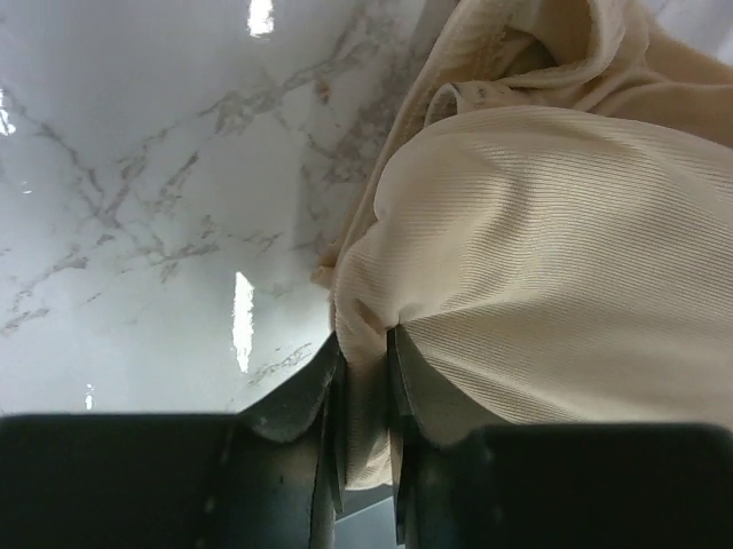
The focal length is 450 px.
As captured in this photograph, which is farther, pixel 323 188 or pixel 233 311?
pixel 233 311

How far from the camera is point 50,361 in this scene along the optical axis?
6.64 inches

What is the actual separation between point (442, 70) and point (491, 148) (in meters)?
0.047

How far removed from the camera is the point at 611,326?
154mm

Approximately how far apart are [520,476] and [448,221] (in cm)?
9.9

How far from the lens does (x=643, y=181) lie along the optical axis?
13.0 centimetres

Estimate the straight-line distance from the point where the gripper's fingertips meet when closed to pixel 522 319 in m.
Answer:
0.053

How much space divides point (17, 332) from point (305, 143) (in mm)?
120

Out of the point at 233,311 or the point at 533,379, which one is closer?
the point at 533,379

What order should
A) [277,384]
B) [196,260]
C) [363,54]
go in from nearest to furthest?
[363,54] → [196,260] → [277,384]

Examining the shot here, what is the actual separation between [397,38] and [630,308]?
120mm

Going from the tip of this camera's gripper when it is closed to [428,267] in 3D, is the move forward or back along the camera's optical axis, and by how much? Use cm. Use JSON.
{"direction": "back", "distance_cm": 2.0}

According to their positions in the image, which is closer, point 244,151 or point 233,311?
point 244,151

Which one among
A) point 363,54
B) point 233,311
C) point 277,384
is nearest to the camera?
point 363,54

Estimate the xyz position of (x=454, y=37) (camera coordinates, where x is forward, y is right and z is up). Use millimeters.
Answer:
(151, 27, 81)

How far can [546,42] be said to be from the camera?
16.0 cm

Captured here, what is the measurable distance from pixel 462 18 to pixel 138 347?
0.573 ft

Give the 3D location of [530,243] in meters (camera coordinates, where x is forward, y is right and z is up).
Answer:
(0.136, 0.048, 0.010)

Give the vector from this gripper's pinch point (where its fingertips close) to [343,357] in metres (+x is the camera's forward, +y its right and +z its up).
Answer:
(-0.037, -0.006, -0.002)

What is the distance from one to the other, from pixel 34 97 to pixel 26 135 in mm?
11

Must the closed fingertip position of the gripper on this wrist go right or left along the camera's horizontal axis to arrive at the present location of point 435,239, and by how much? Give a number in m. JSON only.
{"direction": "right", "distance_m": 0.019}

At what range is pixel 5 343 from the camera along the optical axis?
155mm

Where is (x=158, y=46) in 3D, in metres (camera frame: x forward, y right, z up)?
(0.118, -0.057, 0.062)

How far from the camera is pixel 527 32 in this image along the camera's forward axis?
160 mm

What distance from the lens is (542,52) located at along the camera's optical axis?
0.166m

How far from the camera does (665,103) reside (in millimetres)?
164

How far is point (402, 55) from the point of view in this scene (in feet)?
0.500
